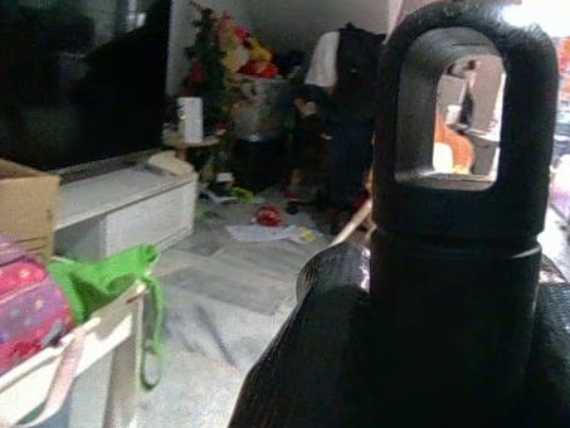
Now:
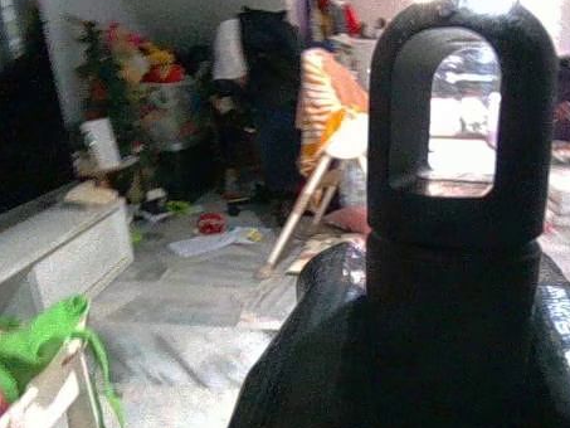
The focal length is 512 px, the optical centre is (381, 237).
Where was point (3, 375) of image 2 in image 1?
[74, 298]
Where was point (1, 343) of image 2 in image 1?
[79, 269]
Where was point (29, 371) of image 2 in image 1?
[97, 301]
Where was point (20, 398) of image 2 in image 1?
[84, 323]
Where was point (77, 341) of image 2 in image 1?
[143, 286]
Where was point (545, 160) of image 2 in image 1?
on the gripper
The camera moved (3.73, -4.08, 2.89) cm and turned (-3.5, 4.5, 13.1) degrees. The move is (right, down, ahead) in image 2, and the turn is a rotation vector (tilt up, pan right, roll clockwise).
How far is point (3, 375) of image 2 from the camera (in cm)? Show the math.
In image 1: (74, 298)
Lens distortion: small
Corrected for the turn = (74, 298) rotated by (3.5, -4.5, -13.1) degrees = (40, 344)
Parallax in x = 40 − 3 = 37 px
Pixels from centre = 40 − 381 = -341 px
Depth = (focal length × move right − pixels from centre × move ahead) ÷ parallax = (512 × 3.73 − (-341) × 2.89) ÷ 37 = (1909.76 − (-985.49)) ÷ 37 = 2895.25 ÷ 37 = 78.2 cm
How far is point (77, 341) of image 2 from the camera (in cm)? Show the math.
In image 1: (143, 286)
Lens distortion: small
Corrected for the turn = (143, 286) rotated by (3.5, -4.5, -13.1) degrees = (109, 315)
Parallax in x = 109 − 77 = 32 px
Pixels from centre = 109 − 381 = -272 px
Depth = (focal length × move right − pixels from centre × move ahead) ÷ parallax = (512 × 3.73 − (-272) × 2.89) ÷ 32 = (1909.76 − (-786.08)) ÷ 32 = 2695.84 ÷ 32 = 84.2 cm
